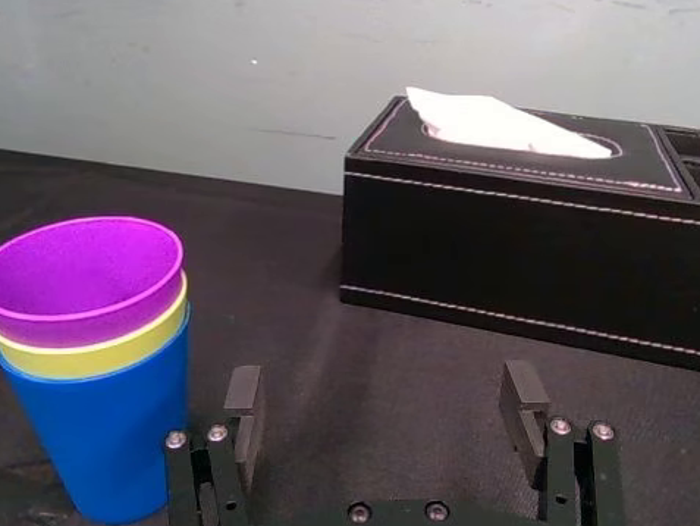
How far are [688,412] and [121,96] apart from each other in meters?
0.765

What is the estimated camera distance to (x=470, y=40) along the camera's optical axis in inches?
24.75

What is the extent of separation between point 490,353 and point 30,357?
227 millimetres

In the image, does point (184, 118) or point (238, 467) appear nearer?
point (238, 467)

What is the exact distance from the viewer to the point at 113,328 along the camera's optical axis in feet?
0.562

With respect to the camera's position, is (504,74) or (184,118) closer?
(504,74)

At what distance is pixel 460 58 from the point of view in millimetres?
641

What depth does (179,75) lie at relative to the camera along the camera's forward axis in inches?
29.51

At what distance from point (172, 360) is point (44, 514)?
0.291 ft

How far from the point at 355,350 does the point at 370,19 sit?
0.463 meters

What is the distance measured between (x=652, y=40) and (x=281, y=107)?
1.401 feet

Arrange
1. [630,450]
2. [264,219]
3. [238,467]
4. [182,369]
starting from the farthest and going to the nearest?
[264,219]
[630,450]
[182,369]
[238,467]

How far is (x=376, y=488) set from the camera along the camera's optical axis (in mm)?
243

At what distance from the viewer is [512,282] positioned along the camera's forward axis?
31.3 cm

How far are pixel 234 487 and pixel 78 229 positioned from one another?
0.118 m

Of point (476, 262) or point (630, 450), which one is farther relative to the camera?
point (476, 262)

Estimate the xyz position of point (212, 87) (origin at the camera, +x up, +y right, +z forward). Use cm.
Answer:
(23.0, -18.0, 74.5)

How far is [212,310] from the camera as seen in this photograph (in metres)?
0.343

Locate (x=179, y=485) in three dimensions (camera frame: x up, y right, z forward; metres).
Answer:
(-0.056, -0.043, 0.148)

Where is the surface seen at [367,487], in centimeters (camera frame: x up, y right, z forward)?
(-9.3, 0.7, 24.3)

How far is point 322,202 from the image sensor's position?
470 millimetres

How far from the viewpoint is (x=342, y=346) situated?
12.60 inches

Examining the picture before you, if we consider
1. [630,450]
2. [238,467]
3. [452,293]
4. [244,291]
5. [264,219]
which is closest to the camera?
[238,467]
